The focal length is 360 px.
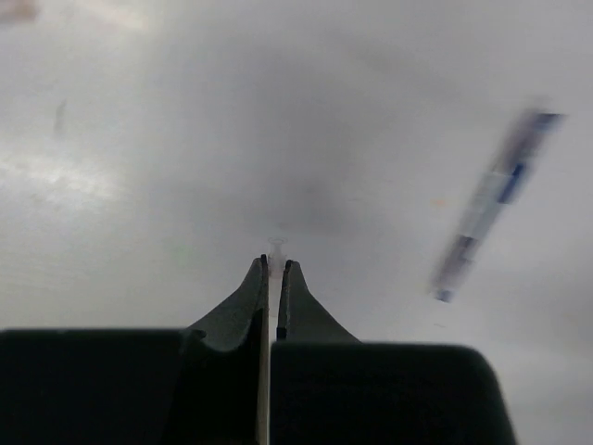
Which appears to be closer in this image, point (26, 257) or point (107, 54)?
point (107, 54)

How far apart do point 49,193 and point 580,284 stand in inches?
14.79

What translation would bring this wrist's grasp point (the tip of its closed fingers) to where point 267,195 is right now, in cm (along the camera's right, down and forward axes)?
(-0.9, -3.4, 4.9)

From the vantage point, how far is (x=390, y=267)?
0.239 metres

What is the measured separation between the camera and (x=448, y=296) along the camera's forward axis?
0.862 feet

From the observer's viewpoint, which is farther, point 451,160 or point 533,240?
point 533,240

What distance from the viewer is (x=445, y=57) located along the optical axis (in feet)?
0.618

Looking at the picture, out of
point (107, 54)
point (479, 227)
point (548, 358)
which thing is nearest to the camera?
point (107, 54)

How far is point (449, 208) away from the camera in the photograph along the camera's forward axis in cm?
23.0

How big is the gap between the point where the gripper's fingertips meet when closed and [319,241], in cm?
7.2

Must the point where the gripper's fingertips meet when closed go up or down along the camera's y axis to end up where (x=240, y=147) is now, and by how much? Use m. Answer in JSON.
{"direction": "up", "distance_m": 0.057}

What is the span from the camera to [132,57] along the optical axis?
15.7cm

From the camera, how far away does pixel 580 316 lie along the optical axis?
311 mm

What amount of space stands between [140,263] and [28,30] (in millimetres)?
115

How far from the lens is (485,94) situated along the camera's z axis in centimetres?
20.3

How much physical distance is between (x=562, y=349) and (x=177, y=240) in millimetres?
349

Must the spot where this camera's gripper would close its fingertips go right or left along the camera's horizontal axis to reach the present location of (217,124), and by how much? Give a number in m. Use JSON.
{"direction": "left", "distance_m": 0.032}

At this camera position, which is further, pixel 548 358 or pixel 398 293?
pixel 548 358

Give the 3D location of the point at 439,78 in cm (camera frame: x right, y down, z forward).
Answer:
(7.7, -7.8, 19.2)

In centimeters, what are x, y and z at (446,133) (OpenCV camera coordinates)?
(8.7, -5.2, 20.7)

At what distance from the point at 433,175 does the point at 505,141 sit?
0.050m

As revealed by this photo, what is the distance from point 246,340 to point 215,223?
13.6 cm

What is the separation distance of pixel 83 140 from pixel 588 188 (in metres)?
0.314

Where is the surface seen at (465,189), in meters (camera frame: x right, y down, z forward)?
(0.107, -0.022, 0.227)

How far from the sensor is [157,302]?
8.28 inches

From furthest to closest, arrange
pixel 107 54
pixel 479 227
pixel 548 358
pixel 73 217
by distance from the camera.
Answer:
pixel 548 358
pixel 479 227
pixel 73 217
pixel 107 54

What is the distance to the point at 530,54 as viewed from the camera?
0.199m
